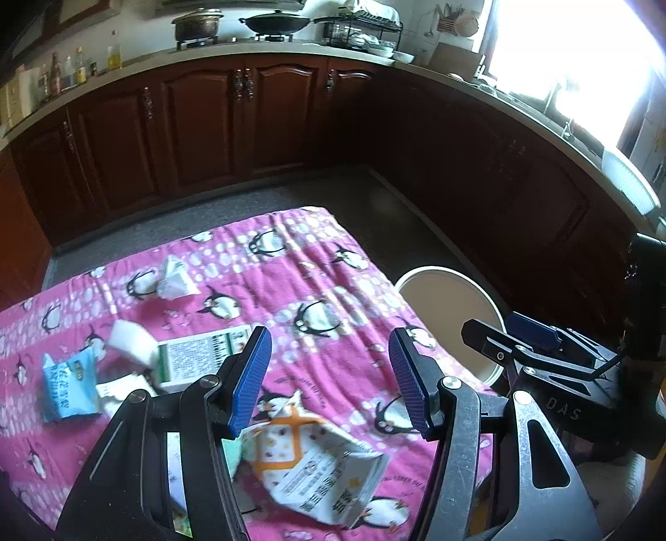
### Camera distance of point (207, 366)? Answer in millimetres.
approx. 216 millimetres

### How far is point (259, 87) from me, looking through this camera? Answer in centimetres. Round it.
approx. 90 centimetres

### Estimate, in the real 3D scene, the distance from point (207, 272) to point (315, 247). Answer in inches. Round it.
approx. 6 inches

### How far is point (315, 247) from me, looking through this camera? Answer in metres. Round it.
approx. 0.37 metres

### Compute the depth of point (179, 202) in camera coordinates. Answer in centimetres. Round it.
approx. 112 centimetres

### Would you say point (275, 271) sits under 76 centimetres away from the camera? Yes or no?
yes

